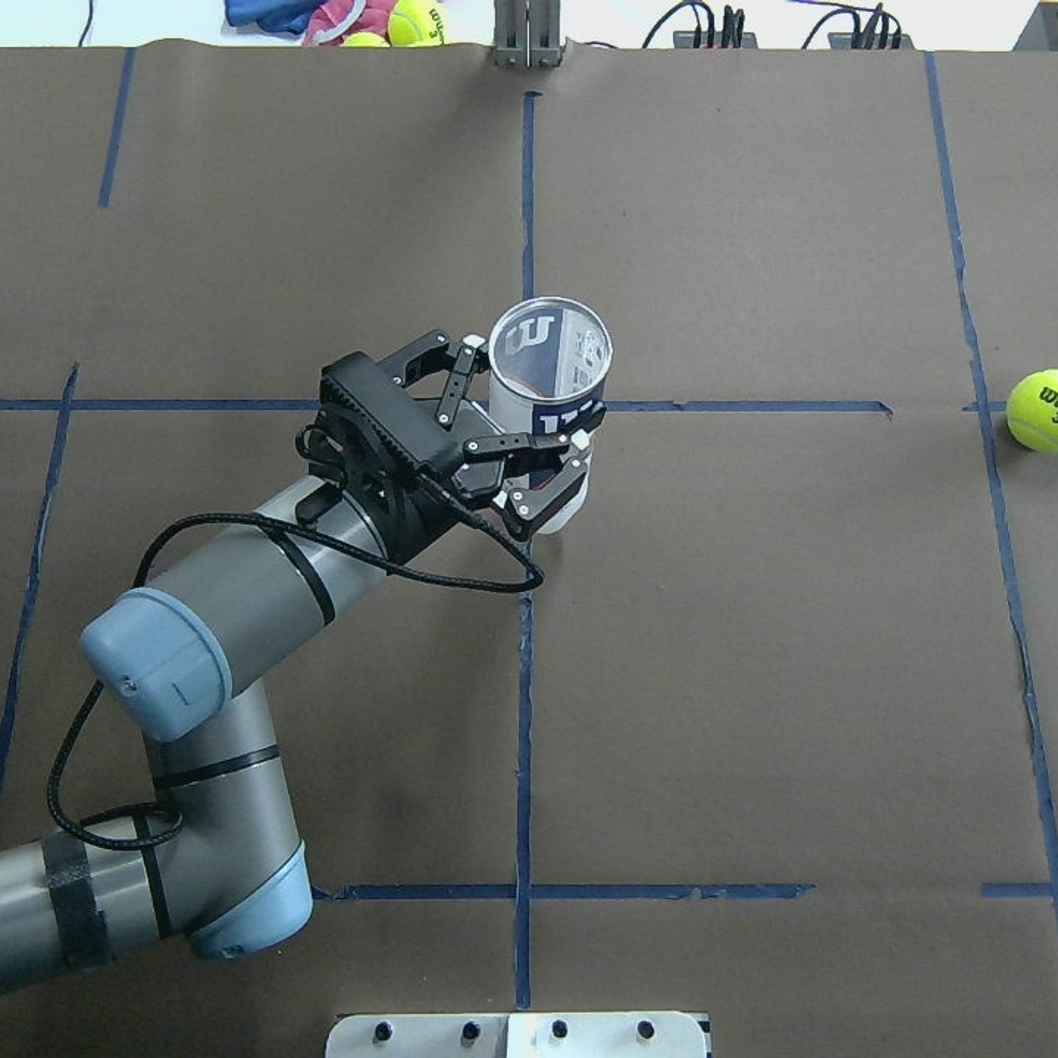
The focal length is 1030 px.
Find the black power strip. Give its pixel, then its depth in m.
(688, 27), 1.145 m
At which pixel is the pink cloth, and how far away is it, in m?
(325, 18), 1.166 m
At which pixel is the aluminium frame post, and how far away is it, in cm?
(526, 33), 99.1 cm
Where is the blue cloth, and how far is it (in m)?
(291, 16), 1.173 m
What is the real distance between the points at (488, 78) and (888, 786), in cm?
75.9
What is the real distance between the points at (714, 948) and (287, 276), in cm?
67.2
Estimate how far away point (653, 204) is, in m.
0.98
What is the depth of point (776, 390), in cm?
90.3
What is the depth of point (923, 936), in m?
0.75
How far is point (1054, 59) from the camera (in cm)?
103.6
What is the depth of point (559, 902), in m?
0.76
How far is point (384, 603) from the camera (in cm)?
83.4
